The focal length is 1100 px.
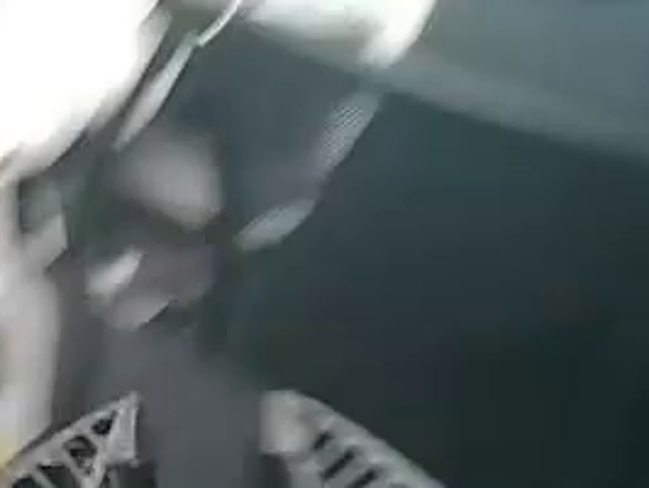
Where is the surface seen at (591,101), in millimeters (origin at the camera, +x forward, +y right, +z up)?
(765, 181, 97)

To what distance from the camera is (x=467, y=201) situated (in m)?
0.776

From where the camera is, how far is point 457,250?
0.789 m

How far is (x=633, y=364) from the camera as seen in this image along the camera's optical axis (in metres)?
0.796

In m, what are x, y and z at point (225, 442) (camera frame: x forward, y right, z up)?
(0.541, -0.049, -0.098)

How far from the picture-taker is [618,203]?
76.0 cm

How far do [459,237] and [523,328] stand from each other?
7.8 cm

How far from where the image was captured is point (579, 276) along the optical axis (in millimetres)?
778

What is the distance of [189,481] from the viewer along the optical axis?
1.659 ft

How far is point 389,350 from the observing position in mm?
832

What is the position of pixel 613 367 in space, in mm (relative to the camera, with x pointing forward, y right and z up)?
(798, 203, -87)

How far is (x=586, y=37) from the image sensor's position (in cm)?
76.9

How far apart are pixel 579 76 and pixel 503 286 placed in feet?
0.503

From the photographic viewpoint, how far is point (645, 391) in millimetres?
804
